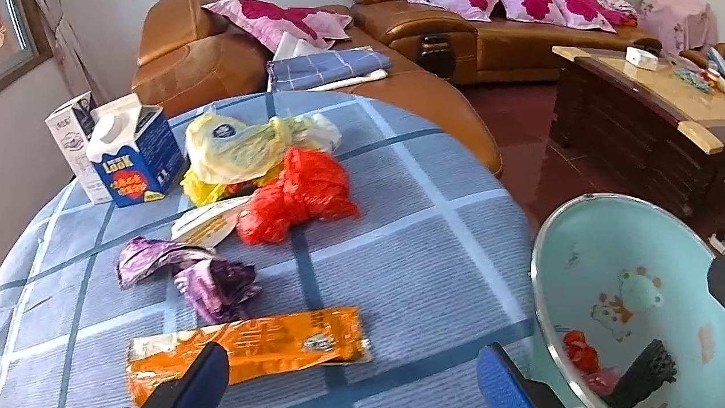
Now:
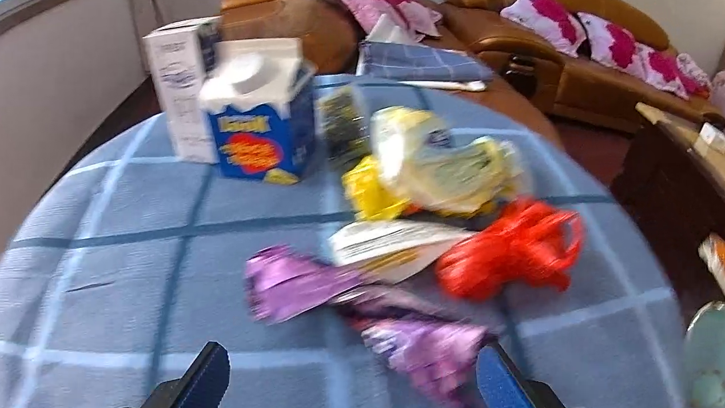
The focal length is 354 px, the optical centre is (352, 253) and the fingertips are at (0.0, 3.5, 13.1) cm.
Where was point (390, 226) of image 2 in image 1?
[208, 206]
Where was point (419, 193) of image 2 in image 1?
[223, 175]
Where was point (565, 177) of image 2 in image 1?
[386, 126]
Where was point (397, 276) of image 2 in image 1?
[214, 240]
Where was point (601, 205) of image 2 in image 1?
[418, 138]
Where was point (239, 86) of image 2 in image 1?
[105, 139]
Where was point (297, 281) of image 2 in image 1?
[135, 258]
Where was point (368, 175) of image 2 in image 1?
[191, 174]
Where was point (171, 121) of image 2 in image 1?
[79, 176]
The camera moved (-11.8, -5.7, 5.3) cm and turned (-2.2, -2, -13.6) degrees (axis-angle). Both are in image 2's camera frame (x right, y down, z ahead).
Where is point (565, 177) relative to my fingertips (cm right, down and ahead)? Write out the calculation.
Match in image 1: (386, 126)
Lens distortion: too large to triangulate
Depth: about 27.7 cm
Right of the camera: about 19.6 cm
Down from the camera: about -7.0 cm
Offset = (right, down, depth) - fingertips = (19.6, -7.0, 27.7) - (0.0, 3.5, 13.1) = (19.6, -10.5, 14.6) cm
If I closed now, would that point be between the fingertips? no
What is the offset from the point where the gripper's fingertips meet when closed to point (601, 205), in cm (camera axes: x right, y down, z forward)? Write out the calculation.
Match in image 1: (418, 138)
Lens distortion: too large to triangulate
Depth: about 25.3 cm
Right of the camera: about 22.0 cm
Down from the camera: about -4.2 cm
Offset = (right, down, depth) - fingertips = (22.0, -4.2, 25.3) - (0.0, 3.5, 13.1) = (22.0, -7.7, 12.2) cm
If I closed now, would that point be between the fingertips? no
